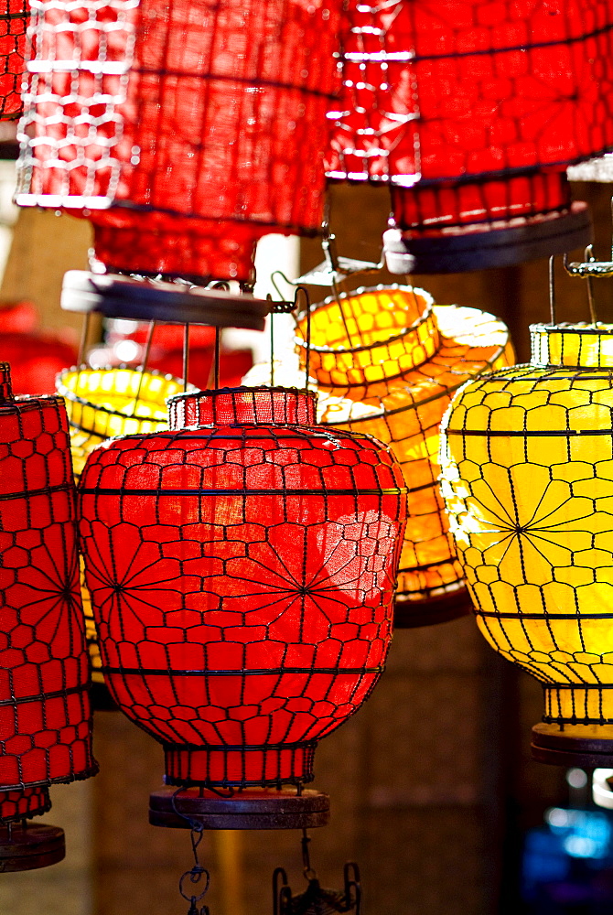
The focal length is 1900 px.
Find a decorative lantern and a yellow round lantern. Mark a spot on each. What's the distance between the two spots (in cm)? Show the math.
Decorative lantern: at (241, 589), depth ≈ 132.6 cm
Yellow round lantern: at (403, 409), depth ≈ 157.8 cm
Gap across the image ≈ 18.3 cm
Depth gap = 157.8 - 132.6 = 25.2 cm
Distance = sqrt(gap across the image^2 + depth gap^2) = sqrt(18.3^2 + 25.2^2) = 31.1 cm
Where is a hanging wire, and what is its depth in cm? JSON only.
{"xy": [144, 363], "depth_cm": 167.9}
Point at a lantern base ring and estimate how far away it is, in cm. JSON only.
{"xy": [159, 301], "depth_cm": 128.8}
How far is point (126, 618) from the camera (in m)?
1.362
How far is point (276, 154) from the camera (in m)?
1.305
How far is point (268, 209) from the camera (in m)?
1.309
